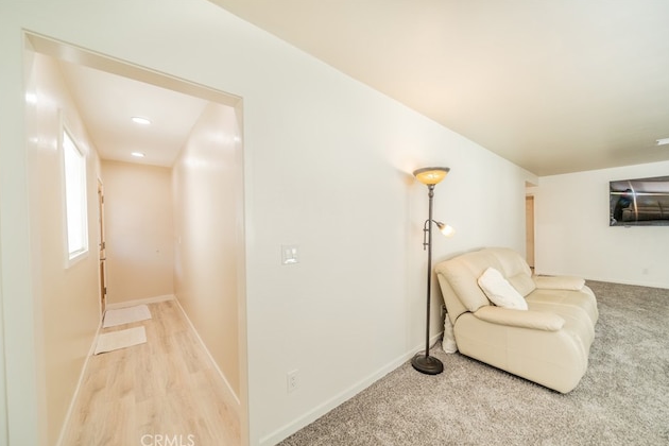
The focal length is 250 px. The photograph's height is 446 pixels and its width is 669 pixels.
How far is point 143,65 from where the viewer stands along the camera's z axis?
41.9 inches

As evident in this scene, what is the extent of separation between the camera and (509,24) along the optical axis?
52.8 inches

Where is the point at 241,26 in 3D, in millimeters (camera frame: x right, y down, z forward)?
(-503, -1066, 1331)

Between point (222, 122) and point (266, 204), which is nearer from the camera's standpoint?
point (266, 204)

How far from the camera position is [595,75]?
1812 mm

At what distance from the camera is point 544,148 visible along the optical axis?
141 inches

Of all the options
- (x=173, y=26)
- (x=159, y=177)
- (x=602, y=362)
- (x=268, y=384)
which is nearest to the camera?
(x=173, y=26)

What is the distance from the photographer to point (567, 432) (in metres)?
1.47

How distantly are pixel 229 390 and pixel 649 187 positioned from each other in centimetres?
730

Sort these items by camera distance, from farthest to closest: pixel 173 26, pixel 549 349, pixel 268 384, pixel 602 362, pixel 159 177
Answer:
pixel 159 177 > pixel 602 362 > pixel 549 349 > pixel 268 384 > pixel 173 26

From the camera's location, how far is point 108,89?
1.95 metres

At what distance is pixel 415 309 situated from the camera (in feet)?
7.79

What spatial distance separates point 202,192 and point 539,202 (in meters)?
7.08

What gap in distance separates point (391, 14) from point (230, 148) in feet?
4.16

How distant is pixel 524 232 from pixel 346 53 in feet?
16.4

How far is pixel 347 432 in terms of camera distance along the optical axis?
149cm

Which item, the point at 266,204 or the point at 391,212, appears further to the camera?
the point at 391,212

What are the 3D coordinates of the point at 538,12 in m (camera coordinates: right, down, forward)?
(1.05, -1.08, 1.26)

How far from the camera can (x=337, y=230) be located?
1.74 meters

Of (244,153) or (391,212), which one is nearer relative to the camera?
(244,153)

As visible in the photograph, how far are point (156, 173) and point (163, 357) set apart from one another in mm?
3208

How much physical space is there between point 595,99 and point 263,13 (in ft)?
9.16

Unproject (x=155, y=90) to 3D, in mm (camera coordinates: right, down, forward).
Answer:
(-1420, -1049, 1950)
